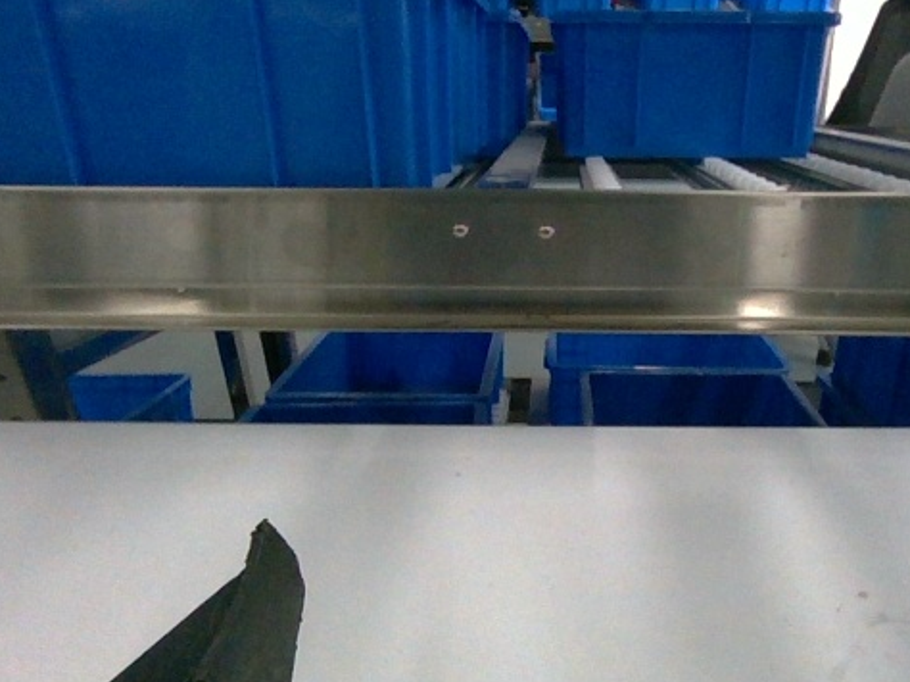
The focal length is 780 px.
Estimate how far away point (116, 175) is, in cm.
52.1
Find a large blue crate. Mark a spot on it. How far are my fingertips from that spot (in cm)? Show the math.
Where the fingertips would meet: at (627, 573), depth ≈ 10.0 cm
Large blue crate: at (653, 83), depth ≈ 94.5 cm
Ahead = object depth - fingertip depth = 94.5 - 10.0 = 84.5 cm
Right of the fingertips ≈ 10.6 cm
Down from the fingertips ≈ -40.8 cm
Straight-line distance = √(ahead² + right² + down²) = √(84.5² + 10.6² + (-40.8)²) = 94.4 cm
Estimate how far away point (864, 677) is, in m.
0.399
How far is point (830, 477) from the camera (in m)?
0.552
